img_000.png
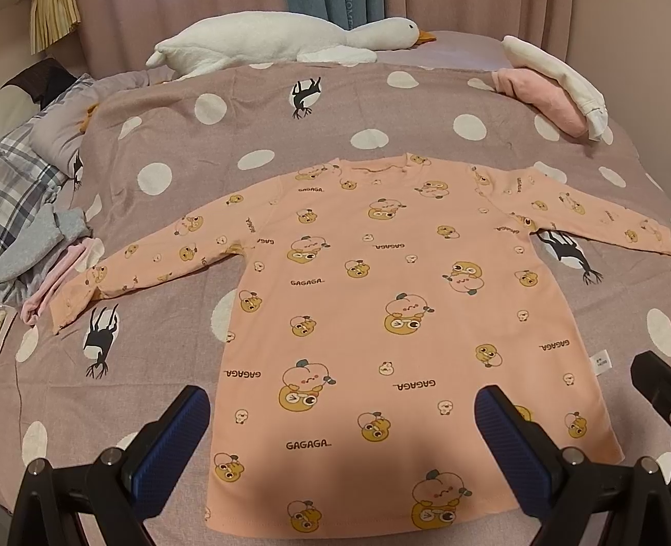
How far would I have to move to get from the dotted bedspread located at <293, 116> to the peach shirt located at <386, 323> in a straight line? About 0.463 meters
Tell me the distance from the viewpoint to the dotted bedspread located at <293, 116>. About 0.561 meters
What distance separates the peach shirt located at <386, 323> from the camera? About 0.286 meters
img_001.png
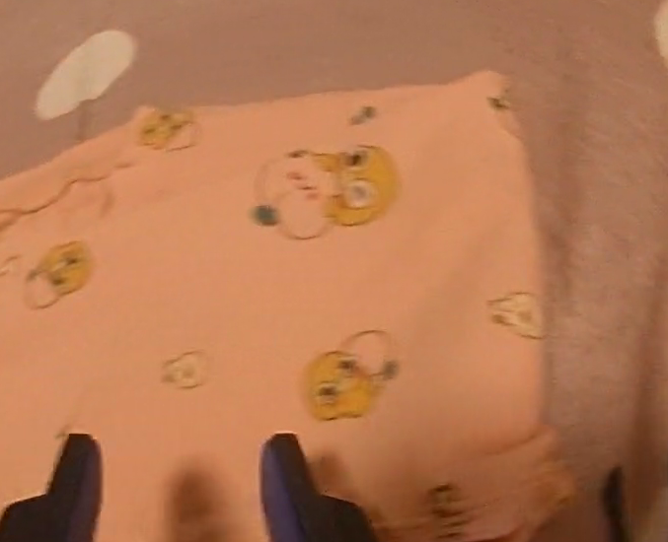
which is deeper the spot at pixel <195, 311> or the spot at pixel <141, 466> The spot at pixel <195, 311>
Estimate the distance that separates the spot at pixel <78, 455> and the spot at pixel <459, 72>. About 0.189 meters
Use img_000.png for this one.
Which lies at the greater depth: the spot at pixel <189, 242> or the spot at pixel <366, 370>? The spot at pixel <189, 242>
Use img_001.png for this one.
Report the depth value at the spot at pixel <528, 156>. About 0.180 meters
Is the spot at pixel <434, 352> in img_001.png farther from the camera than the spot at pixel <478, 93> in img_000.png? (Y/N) N
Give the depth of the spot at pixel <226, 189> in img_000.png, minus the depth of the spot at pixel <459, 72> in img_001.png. 0.246 meters
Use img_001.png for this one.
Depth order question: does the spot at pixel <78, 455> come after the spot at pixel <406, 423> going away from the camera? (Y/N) N
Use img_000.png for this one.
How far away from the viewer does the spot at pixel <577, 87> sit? About 0.407 meters
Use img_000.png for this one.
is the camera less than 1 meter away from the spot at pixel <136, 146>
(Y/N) Y
